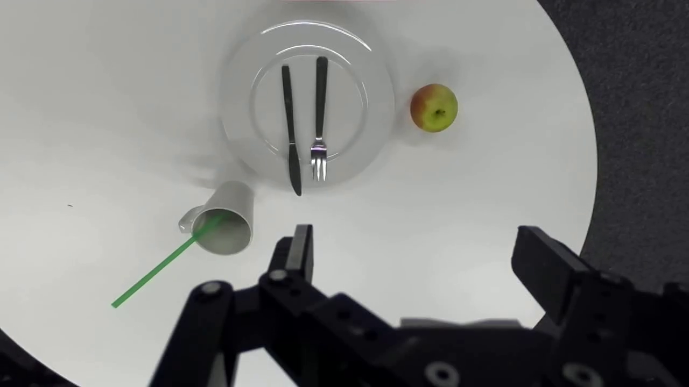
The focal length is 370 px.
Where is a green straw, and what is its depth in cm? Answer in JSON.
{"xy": [216, 219], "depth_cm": 57.6}
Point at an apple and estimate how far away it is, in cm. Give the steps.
Pixel: (434, 108)
Edge pixels: (412, 119), (455, 97)
Size in the image = √((455 - 412)² + (119 - 97)²) = 48 px
Real size ≈ 6.6 cm
Distance = focal length × real size / size in the image = 370 × 6.6 / 48 = 50.9 cm
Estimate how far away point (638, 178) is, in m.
1.51
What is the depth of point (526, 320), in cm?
82.0
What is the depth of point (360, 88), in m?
0.55
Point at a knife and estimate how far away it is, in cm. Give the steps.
Pixel: (295, 171)
Edge pixels: (284, 65), (297, 195)
Size in the image = √((297 - 284)² + (195 - 65)²) = 131 px
Real size ≈ 20.1 cm
Distance = focal length × real size / size in the image = 370 × 20.1 / 131 = 56.8 cm
